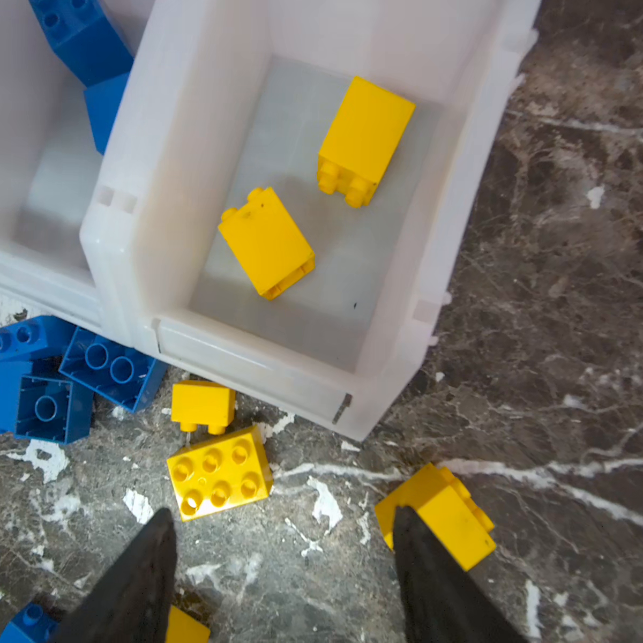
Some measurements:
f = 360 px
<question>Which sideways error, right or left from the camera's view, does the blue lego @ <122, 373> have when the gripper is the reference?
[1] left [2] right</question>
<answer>1</answer>
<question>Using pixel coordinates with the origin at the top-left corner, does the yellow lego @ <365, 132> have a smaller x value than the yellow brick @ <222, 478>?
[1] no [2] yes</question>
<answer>1</answer>
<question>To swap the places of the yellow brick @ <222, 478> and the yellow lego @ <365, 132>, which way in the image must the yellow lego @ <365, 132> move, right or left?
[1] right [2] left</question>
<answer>2</answer>
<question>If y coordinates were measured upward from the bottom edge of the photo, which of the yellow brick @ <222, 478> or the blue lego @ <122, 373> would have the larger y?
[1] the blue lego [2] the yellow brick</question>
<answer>1</answer>
